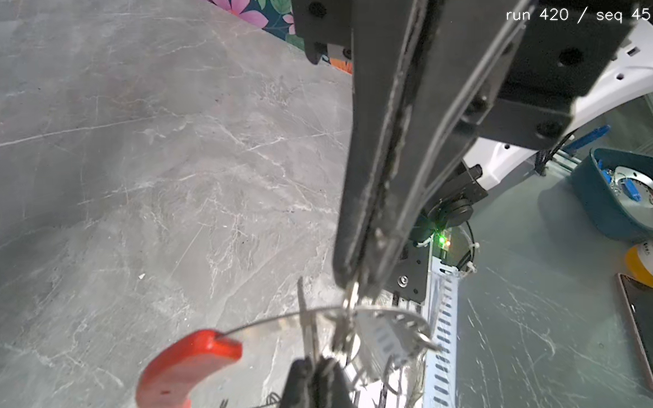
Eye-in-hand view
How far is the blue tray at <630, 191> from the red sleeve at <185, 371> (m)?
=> 0.851 meters
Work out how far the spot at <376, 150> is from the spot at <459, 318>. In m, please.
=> 0.466 meters
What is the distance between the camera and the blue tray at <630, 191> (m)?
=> 0.715 meters
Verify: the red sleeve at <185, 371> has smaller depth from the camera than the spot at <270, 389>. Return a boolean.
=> true
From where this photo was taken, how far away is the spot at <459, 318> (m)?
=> 0.496 meters
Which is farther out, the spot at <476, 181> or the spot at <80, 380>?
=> the spot at <476, 181>
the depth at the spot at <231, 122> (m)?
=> 0.521 meters
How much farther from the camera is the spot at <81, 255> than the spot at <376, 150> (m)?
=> 0.296 meters
